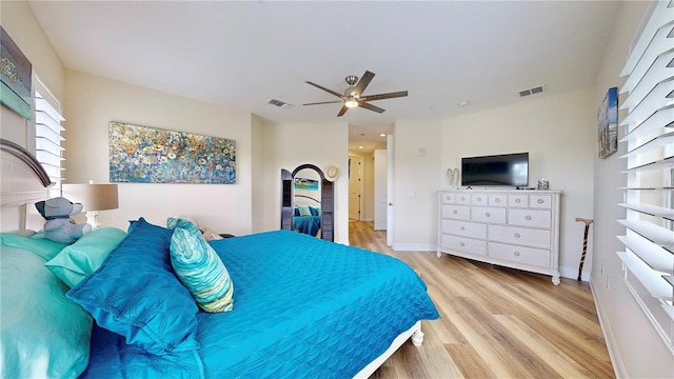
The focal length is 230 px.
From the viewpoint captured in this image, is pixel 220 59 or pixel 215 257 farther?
pixel 220 59

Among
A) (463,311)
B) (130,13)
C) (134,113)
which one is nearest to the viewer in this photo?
(130,13)

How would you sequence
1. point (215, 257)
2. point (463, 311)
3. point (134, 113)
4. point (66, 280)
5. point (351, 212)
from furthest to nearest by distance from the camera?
point (351, 212) → point (134, 113) → point (463, 311) → point (215, 257) → point (66, 280)

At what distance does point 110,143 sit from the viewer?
2.68 meters

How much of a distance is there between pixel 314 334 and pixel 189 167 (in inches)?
122

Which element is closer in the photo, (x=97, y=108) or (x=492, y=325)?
(x=492, y=325)

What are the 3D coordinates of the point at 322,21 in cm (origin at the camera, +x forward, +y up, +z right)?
(178, 128, -11)

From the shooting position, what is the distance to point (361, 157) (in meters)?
7.63

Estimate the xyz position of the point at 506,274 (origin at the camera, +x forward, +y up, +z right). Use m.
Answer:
(3.17, -1.16, 2.30)

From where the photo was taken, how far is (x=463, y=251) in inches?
142

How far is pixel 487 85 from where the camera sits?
2867 millimetres

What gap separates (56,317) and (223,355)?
19.6 inches

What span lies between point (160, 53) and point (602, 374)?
4257mm

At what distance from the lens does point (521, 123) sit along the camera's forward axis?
11.2 feet

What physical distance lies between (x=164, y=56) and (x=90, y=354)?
2.51m

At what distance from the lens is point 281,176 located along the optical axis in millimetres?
4527

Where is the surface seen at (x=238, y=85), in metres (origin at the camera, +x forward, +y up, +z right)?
(2.88, 1.29, -1.22)

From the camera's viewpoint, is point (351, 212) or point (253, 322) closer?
point (253, 322)

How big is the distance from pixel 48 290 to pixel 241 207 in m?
3.09

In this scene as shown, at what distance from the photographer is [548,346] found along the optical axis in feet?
5.70

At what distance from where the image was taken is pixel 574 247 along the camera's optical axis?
9.97ft

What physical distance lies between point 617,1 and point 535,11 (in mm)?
507

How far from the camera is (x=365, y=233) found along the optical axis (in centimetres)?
600
